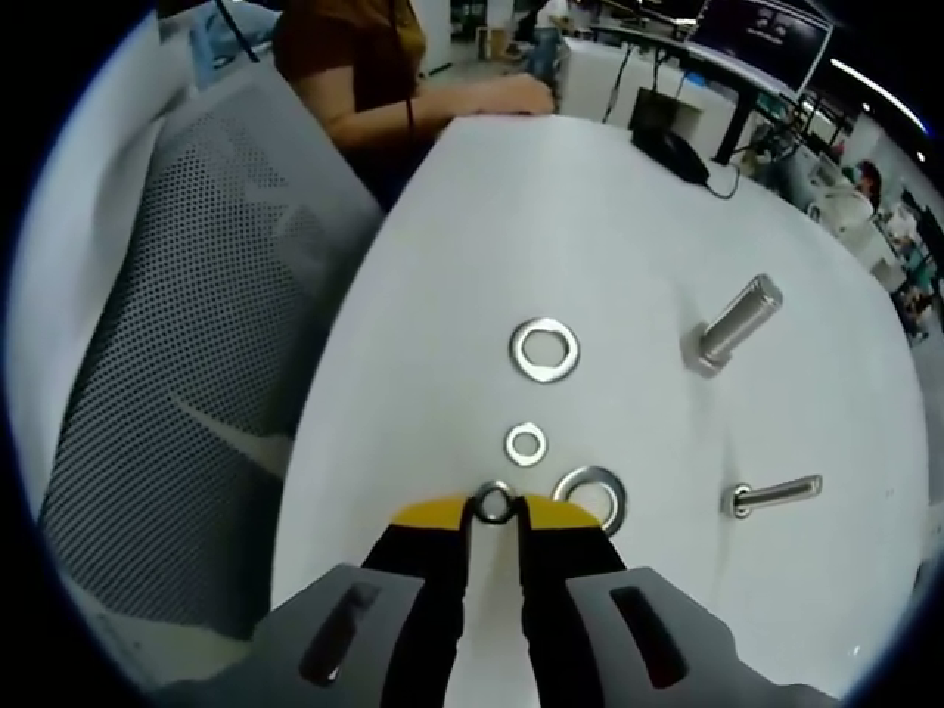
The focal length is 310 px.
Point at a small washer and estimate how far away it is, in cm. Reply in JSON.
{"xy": [536, 372], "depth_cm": 15.0}
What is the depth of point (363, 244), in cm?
22.2
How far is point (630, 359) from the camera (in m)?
0.155
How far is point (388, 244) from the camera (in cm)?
19.5
